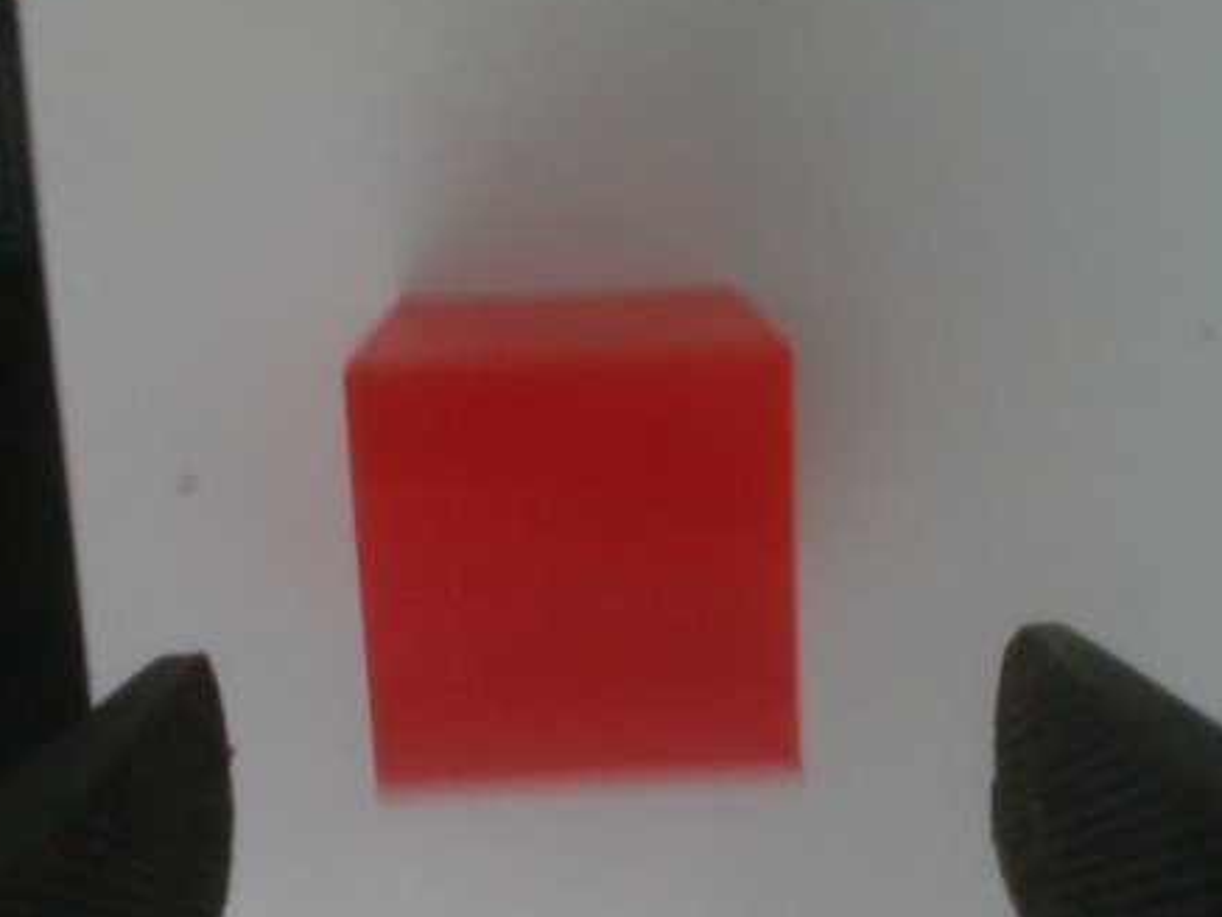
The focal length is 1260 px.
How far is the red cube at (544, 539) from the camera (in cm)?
14.1
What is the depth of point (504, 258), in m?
0.187
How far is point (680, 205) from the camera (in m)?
0.186
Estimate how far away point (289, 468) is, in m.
0.192
